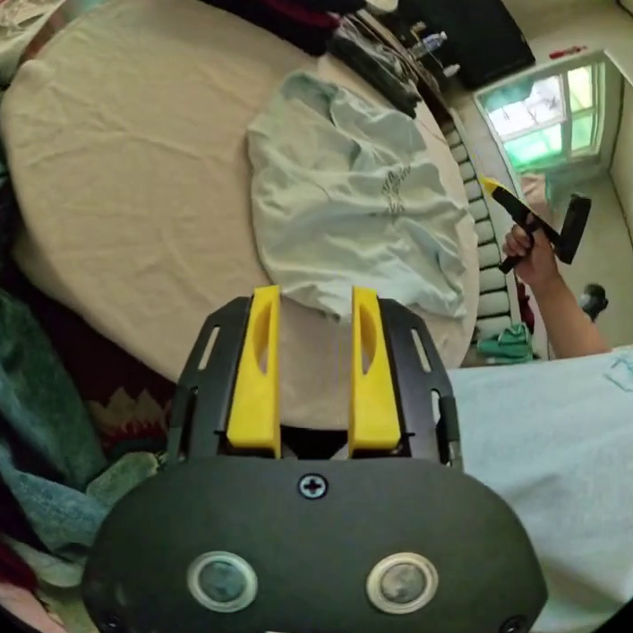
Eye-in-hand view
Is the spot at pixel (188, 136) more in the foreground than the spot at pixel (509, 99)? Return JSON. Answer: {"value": true}
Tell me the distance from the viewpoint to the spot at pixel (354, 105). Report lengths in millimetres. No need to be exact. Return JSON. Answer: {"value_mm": 341}
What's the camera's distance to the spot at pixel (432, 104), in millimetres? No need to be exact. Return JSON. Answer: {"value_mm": 973}
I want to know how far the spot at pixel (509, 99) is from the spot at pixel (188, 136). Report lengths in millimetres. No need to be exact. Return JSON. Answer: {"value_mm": 2023}
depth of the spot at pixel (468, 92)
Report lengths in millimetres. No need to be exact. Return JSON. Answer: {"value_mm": 999}
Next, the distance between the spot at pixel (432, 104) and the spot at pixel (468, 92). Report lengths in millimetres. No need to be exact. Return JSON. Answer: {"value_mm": 406}
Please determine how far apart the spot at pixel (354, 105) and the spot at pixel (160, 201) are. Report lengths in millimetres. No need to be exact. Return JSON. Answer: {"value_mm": 382}
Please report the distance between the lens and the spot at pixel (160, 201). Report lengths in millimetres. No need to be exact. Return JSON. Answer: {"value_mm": 163}
